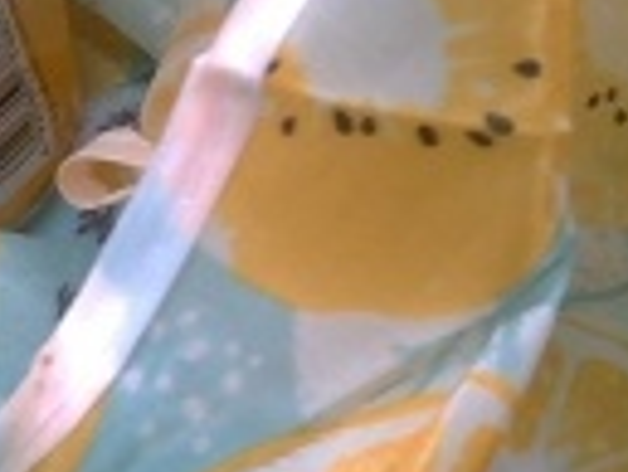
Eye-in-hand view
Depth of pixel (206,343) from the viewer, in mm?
Close to 81 millimetres.
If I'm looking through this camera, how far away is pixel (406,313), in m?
Looks like 0.082 metres.
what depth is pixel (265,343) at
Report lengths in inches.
It's 3.2 inches away.
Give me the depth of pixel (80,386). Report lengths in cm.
Looks like 8.1 centimetres.
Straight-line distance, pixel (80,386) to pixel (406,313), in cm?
Roughly 2.6 centimetres.
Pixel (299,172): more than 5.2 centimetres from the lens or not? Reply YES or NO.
YES
